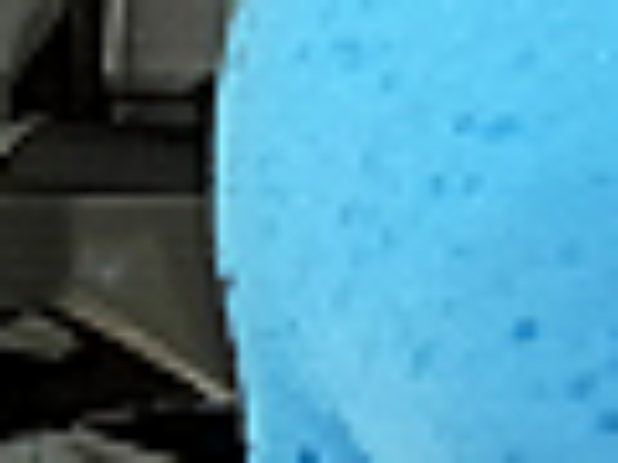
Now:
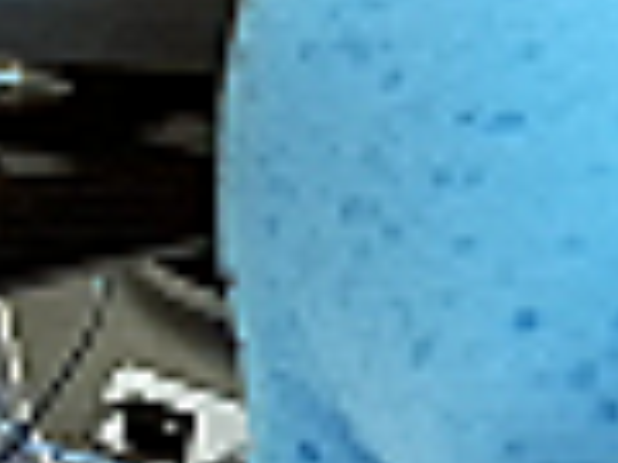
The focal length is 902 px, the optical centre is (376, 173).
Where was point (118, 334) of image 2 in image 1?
out of view
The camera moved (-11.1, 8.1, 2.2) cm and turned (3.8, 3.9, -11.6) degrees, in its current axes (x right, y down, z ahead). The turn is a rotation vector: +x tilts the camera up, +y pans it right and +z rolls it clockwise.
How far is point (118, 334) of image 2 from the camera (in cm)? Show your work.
Match in image 1: out of view, so can't triangulate
Depth by eye ≈ 46.3 cm
